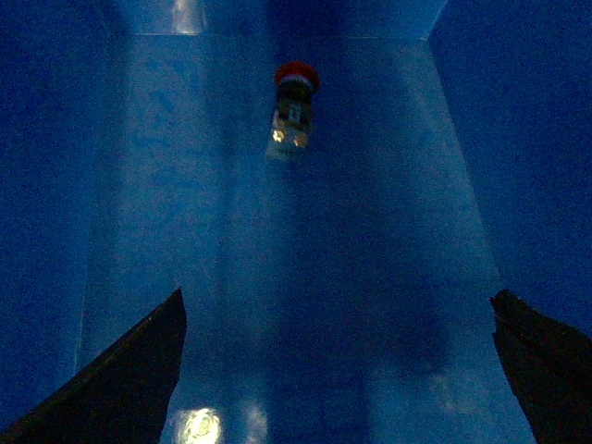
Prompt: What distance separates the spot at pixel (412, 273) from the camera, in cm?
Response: Close to 29.7 centimeters.

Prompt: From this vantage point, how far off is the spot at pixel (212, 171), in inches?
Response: Maybe 12.1 inches.

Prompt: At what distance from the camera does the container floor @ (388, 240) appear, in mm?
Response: The camera is 305 millimeters from the container floor @ (388, 240).

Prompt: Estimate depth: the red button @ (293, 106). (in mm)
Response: I'd estimate 297 millimeters.

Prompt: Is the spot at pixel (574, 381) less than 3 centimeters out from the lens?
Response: nope

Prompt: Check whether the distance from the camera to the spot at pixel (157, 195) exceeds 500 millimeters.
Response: nope

